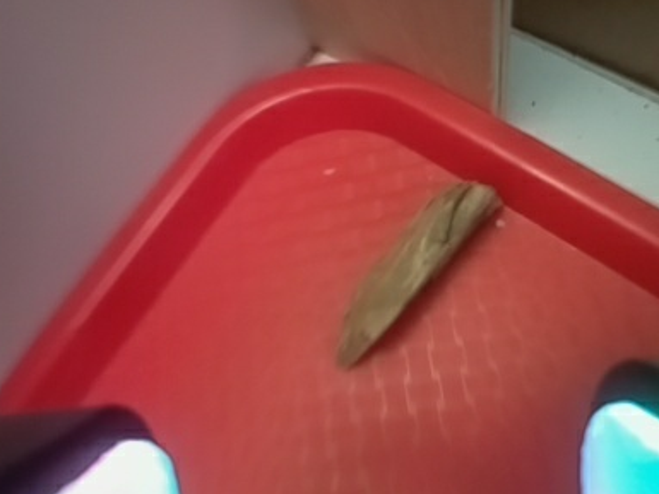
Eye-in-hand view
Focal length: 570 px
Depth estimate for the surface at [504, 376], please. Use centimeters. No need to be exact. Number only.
15

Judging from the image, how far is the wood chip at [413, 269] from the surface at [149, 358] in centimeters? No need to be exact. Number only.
9

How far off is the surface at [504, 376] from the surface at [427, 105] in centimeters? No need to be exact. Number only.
8

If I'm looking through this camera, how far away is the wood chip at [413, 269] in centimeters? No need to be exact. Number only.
15

